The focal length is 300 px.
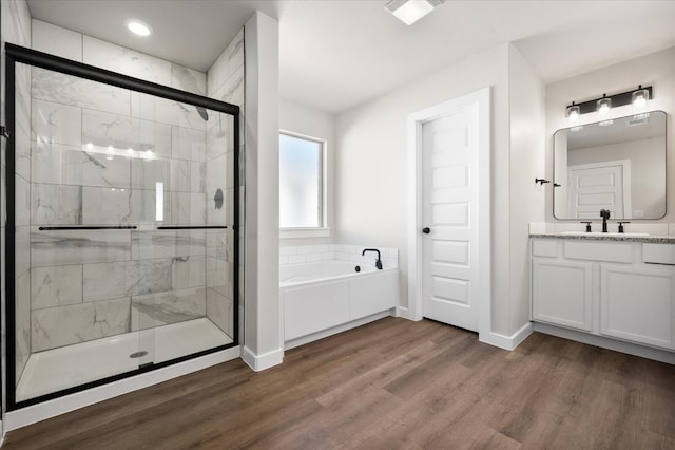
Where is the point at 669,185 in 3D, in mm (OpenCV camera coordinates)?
(2857, -341, 2623)

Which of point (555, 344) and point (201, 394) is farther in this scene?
point (555, 344)

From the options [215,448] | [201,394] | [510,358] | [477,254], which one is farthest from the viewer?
[477,254]

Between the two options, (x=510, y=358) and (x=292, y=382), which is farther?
(x=510, y=358)

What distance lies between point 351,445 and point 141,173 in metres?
2.17

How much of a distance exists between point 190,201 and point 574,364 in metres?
3.19

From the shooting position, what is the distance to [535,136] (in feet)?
9.93

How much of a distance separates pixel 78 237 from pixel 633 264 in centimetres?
417

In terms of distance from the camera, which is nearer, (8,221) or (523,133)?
(8,221)

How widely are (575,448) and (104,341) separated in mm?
2945

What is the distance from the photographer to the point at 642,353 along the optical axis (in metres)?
2.39

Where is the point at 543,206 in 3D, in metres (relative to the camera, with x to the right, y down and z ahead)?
(2.18, -0.20, 3.22)

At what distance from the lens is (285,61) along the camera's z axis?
9.44ft

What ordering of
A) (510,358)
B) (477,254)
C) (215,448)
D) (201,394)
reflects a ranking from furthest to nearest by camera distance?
(477,254) > (510,358) > (201,394) > (215,448)

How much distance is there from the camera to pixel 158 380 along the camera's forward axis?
2.01m

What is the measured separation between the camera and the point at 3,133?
1.50 metres

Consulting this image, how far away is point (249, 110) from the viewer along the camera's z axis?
2.31m

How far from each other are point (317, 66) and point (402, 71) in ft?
2.76

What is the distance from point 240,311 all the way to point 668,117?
395cm

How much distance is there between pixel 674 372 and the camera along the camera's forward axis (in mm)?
2145

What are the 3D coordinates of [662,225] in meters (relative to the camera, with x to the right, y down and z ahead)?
(2.84, 0.00, 2.66)

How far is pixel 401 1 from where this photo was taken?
2033 mm

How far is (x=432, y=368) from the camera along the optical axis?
2.22 meters
